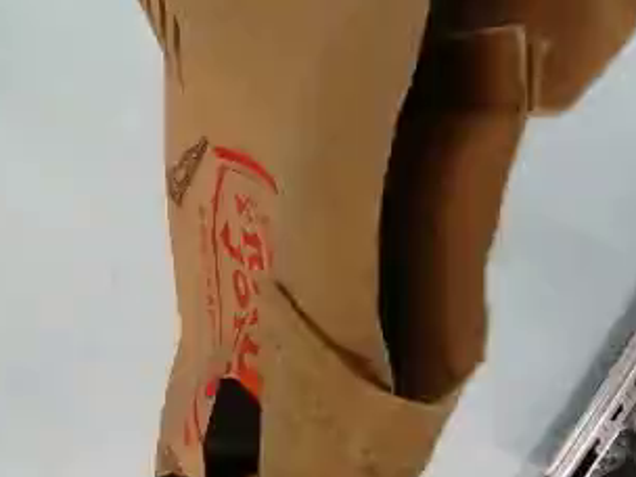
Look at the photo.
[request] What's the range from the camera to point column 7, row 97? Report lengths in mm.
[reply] approx. 577 millimetres
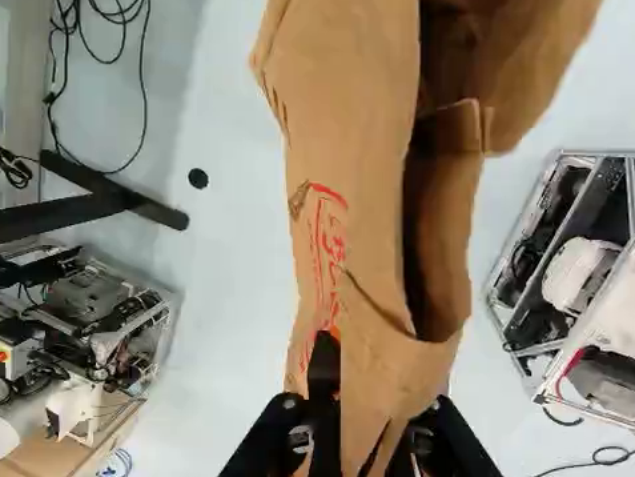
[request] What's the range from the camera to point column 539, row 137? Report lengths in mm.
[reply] approx. 943 millimetres
